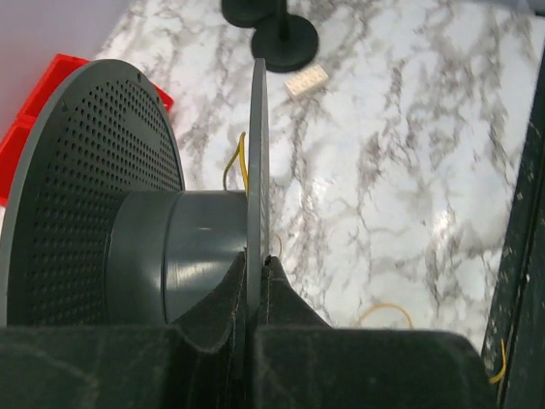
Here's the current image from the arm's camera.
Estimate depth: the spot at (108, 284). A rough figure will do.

15 centimetres, roughly.

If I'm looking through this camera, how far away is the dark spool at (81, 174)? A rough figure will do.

Looks like 14 centimetres.

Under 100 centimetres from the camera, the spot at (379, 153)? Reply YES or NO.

YES.

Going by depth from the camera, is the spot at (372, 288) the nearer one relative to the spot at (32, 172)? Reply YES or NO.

NO.

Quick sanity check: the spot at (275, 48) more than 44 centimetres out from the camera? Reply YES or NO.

YES.

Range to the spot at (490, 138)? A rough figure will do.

56 centimetres.

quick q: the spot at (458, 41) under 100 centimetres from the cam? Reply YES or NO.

YES.

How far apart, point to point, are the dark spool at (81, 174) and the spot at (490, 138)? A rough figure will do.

The distance is about 58 centimetres.

